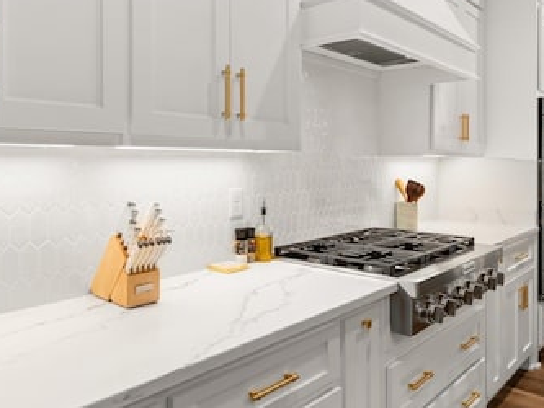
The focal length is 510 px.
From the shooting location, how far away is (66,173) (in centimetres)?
148

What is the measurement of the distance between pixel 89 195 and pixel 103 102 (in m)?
0.44

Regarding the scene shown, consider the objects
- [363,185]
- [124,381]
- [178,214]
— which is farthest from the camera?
[363,185]

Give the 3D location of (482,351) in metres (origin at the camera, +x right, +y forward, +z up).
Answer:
(0.98, 2.44, -0.68)

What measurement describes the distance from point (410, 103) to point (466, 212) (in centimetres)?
107

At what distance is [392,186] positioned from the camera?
3010 mm

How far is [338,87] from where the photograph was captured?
2.51 m

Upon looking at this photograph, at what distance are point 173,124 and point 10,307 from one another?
66 cm

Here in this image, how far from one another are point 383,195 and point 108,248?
1.81 m

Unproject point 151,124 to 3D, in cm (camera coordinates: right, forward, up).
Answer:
(-31, 130, 21)

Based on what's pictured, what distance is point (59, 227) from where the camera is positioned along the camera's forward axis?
1.48m

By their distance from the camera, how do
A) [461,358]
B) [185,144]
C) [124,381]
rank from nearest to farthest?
[124,381]
[185,144]
[461,358]

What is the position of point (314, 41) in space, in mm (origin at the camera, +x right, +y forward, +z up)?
(149, 1774, 576)

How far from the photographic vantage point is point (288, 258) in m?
2.08

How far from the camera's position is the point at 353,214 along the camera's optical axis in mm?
2669

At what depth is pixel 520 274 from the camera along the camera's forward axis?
293 centimetres

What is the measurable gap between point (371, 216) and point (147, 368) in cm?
197

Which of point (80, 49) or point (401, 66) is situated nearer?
point (80, 49)

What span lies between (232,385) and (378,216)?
6.08 feet

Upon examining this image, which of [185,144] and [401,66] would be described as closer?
[185,144]

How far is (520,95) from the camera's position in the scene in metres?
3.13

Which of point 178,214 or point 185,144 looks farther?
point 178,214

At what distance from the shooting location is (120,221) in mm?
1625
